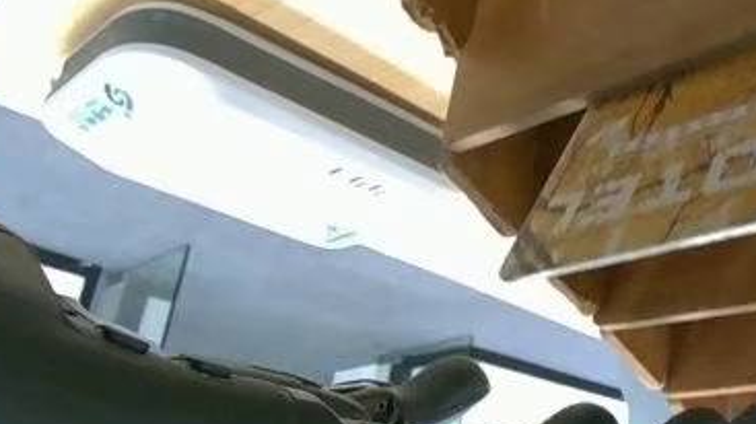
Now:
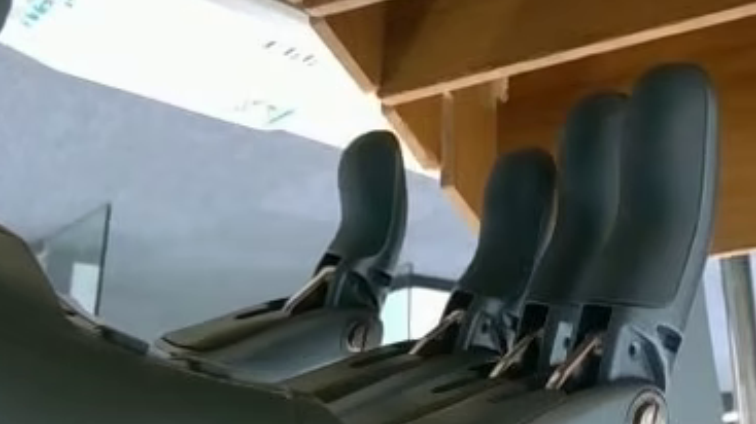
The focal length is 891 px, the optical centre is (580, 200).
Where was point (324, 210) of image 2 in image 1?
[395, 277]
